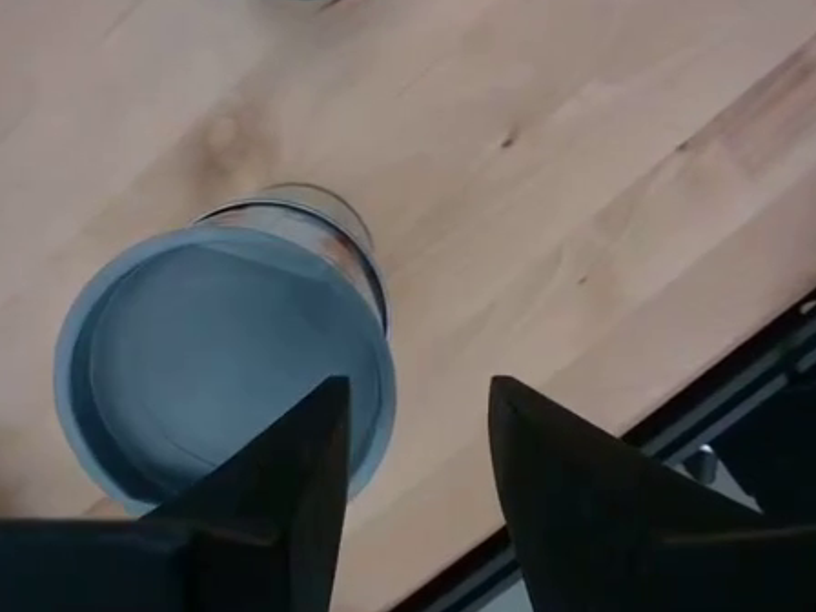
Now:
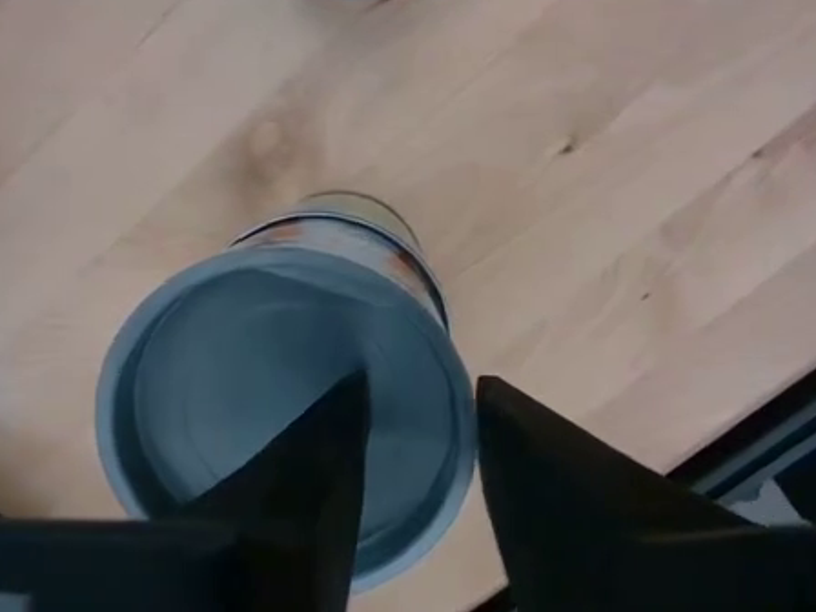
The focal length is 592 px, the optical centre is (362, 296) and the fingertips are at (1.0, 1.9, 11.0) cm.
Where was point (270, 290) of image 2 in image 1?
[213, 260]
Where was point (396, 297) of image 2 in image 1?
[324, 272]
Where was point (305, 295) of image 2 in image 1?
[244, 264]
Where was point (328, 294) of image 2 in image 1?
[264, 267]
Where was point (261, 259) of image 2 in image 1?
[203, 237]
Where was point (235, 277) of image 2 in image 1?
[179, 254]
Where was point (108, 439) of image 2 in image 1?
[69, 416]
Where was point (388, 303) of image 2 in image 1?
[318, 277]
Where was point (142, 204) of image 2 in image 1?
[103, 197]
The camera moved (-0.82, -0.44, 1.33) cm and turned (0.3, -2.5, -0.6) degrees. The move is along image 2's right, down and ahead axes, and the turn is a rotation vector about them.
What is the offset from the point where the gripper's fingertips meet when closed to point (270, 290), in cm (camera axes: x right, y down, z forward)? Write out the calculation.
Same point in image 1: (213, 260)
Lens distortion: small
Corrected for the turn = (213, 260) rotated by (-0.3, 2.5, 0.6) degrees = (241, 262)
Shift in x = 241 - 270 = -29 px
Pixels from centre = 241 - 362 = -121 px
Depth = (focal length * move right - pixels from centre * move ahead) / shift = (592 * (-0.82) - (-121) * 1.33) / (-29) = (-485.44 - (-160.93)) / (-29) = -324.51 / (-29) = 11.2 cm
Right of the camera = (x - centre x) * depth / focal length = (270 - 362) * 11.2 / 592 = -1.7 cm
Down from the camera = (y - centre y) * depth / focal length = (290 - 296) * 11.2 / 592 = -0.1 cm
From the fingertips = (right, down, depth) - fingertips = (-1.7, -0.1, 11.2) - (1.0, 1.9, 11.0) = (-2.7, -2.0, 0.2) cm
Between the fingers? no
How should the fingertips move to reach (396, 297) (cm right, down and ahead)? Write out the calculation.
Same point in image 1: (324, 272)
Lens distortion: small
Corrected for the turn = (324, 272) rotated by (-0.3, 2.5, 0.6) degrees = (350, 275)
Shift in x = 350 - 396 = -46 px
Pixels from centre = 350 - 362 = -12 px
Depth = (focal length * move right - pixels from centre * move ahead) / shift = (592 * (-0.82) - (-12) * 1.33) / (-46) = (-485.44 - (-15.96)) / (-46) = -469.48 / (-46) = 10.2 cm
Right of the camera = (x - centre x) * depth / focal length = (396 - 362) * 10.2 / 592 = 0.6 cm
Down from the camera = (y - centre y) * depth / focal length = (297 - 296) * 10.2 / 592 = 0.0 cm
From the fingertips = (right, down, depth) - fingertips = (0.6, 0.0, 10.2) - (1.0, 1.9, 11.0) = (-0.4, -1.9, -0.8) cm
Between the fingers? no
